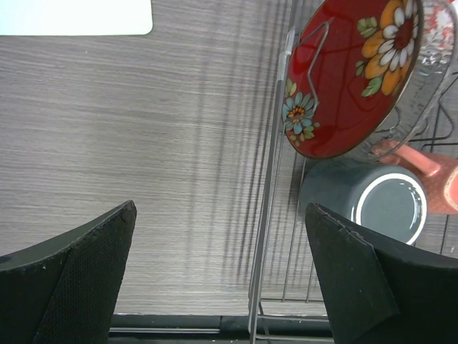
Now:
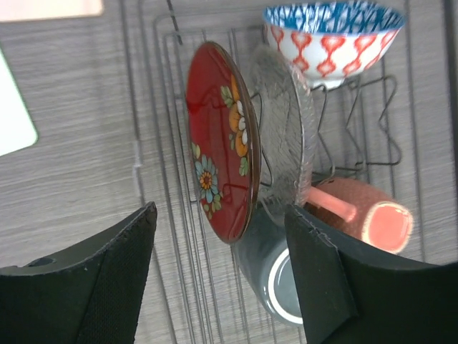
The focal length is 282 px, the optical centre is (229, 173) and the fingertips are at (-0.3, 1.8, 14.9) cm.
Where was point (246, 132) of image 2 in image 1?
[392, 52]
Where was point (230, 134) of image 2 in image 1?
[360, 61]
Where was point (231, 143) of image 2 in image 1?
[358, 69]
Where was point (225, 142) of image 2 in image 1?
[347, 70]
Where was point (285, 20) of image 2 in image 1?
out of view
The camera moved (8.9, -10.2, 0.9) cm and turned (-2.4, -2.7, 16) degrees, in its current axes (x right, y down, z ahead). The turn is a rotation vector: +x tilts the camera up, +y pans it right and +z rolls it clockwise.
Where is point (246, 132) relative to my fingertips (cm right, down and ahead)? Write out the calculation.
Match in image 1: (392, 52)
Lens distortion: small
Corrected for the turn = (392, 52) rotated by (2.4, 2.7, -16) degrees = (370, -10)
Shift in y = -10 - 132 = -142 px
Pixels from centre = -10 - 173 = -183 px
Depth = (focal length * move down - pixels from centre * move ahead) / shift = (282 * (-10.2) - (-183) * 0.9) / (-142) = (-2876.4 - (-164.7)) / (-142) = -2711.7 / (-142) = 19.1 cm
Right of the camera = (x - centre x) * depth / focal length = (246 - 229) * 19.1 / 282 = 1.2 cm
Down from the camera = (y - centre y) * depth / focal length = (132 - 173) * 19.1 / 282 = -2.8 cm
Offset = (right, down, depth) - fingertips = (1.2, -2.8, 19.1) - (-0.3, 1.8, 14.9) = (1.5, -4.6, 4.2) cm
Between the fingers? no
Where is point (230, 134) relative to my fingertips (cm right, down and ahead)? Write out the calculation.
Match in image 1: (360, 61)
Lens distortion: small
Corrected for the turn = (360, 61) rotated by (2.4, 2.7, -16) degrees = (340, 9)
Shift in y = 9 - 134 = -125 px
Pixels from centre = 9 - 173 = -164 px
Depth = (focal length * move down - pixels from centre * move ahead) / shift = (282 * (-10.2) - (-164) * 0.9) / (-125) = (-2876.4 - (-147.6)) / (-125) = -2728.8 / (-125) = 21.8 cm
Right of the camera = (x - centre x) * depth / focal length = (230 - 229) * 21.8 / 282 = 0.1 cm
Down from the camera = (y - centre y) * depth / focal length = (134 - 173) * 21.8 / 282 = -3.0 cm
Offset = (right, down, depth) - fingertips = (0.1, -3.0, 21.8) - (-0.3, 1.8, 14.9) = (0.4, -4.8, 6.9) cm
Between the fingers? no
